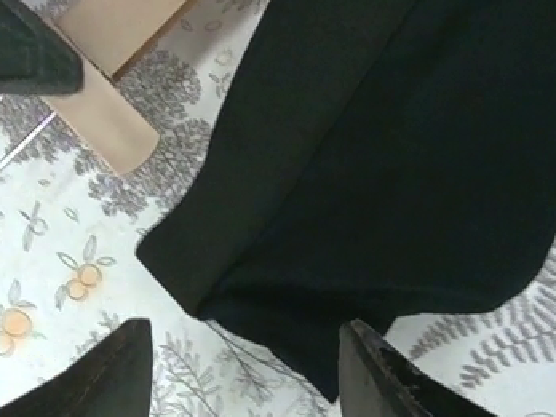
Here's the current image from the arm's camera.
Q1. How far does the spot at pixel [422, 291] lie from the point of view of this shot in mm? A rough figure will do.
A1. 236 mm

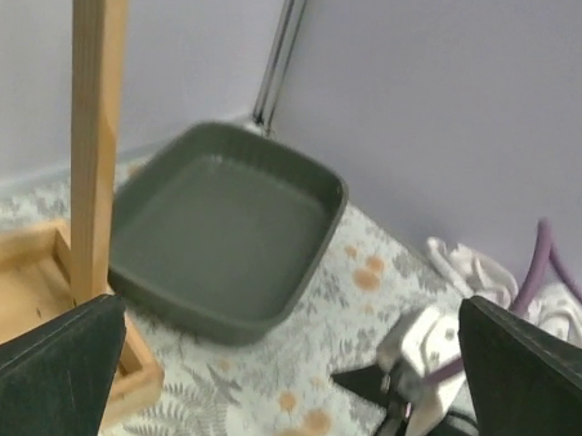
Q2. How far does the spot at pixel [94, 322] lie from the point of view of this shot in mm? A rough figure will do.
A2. 128 mm

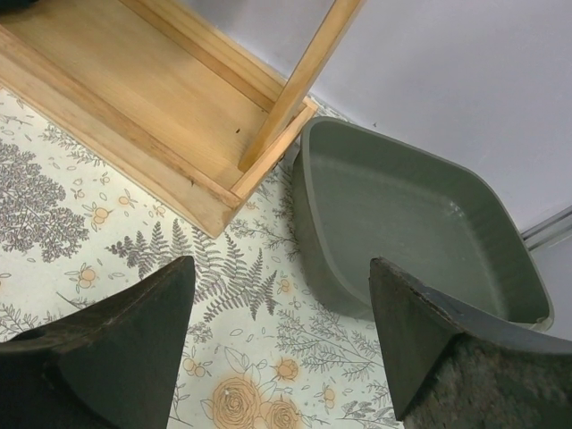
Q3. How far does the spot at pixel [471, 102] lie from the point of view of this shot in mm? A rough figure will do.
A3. 602 mm

